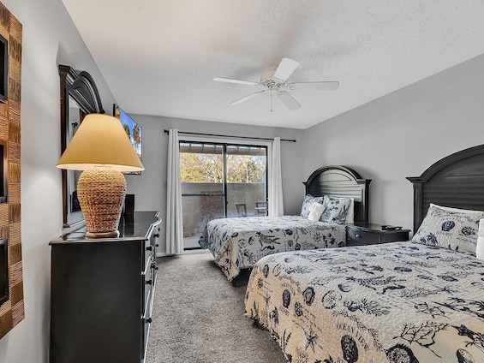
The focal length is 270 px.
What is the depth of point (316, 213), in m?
4.254
